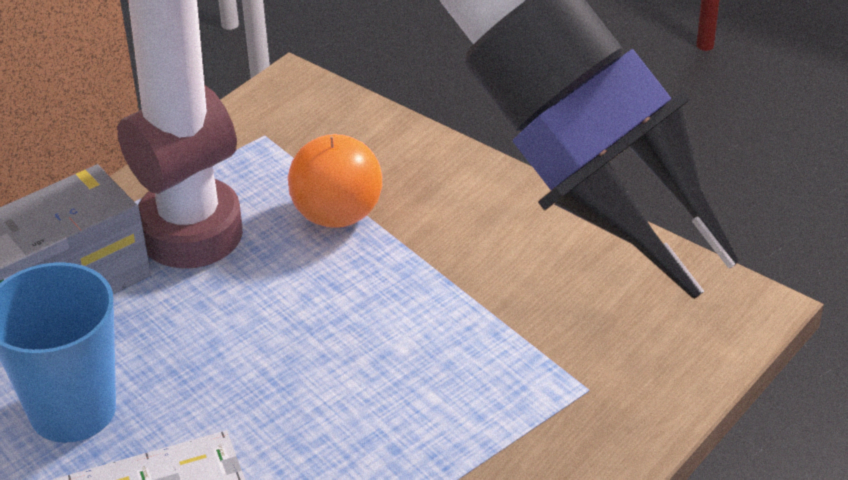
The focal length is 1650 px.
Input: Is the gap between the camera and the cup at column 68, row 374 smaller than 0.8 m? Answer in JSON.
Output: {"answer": false}
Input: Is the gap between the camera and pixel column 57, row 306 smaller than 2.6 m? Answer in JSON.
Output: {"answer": true}
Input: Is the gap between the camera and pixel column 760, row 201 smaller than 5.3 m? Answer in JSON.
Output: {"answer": true}
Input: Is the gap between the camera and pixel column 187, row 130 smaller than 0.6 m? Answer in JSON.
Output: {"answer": false}
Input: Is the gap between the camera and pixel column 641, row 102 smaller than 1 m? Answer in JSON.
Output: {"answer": true}
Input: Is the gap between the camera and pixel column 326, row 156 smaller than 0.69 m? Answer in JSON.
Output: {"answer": false}
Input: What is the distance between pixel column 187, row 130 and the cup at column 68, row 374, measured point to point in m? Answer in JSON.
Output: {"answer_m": 0.2}
